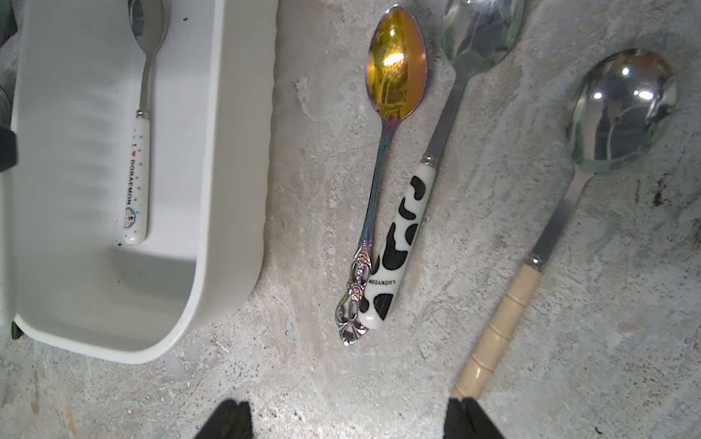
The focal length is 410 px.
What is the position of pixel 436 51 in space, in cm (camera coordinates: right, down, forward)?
(4.4, -8.1, 21.1)

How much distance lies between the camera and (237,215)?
0.683 ft

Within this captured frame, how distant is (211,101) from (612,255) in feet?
0.611

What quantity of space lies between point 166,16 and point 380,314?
23.7 cm

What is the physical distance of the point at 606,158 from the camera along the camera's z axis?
6.68 inches

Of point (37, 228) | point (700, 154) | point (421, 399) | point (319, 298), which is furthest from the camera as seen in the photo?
point (37, 228)

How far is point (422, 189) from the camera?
20.3cm

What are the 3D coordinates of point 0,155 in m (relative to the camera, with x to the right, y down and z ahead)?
(-0.140, -0.024, 0.158)

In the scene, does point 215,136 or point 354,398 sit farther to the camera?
point 354,398

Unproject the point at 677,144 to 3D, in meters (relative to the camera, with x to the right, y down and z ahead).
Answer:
(0.134, -0.029, 0.175)

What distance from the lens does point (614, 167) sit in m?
0.177

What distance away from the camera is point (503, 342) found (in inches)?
7.46

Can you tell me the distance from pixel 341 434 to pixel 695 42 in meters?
0.235

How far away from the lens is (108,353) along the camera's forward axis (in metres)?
0.207

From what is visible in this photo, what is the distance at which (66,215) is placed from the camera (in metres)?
0.272

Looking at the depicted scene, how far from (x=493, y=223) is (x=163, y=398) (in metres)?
0.229

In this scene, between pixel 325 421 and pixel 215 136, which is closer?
pixel 215 136

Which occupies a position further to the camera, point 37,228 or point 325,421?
point 37,228

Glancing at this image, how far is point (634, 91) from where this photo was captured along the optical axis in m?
0.159

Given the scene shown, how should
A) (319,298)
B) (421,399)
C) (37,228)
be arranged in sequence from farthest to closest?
(37,228) > (319,298) > (421,399)

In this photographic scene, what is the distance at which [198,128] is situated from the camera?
10.45 inches

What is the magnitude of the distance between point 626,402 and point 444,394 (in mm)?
74

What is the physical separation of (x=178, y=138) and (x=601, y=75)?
24.0 centimetres
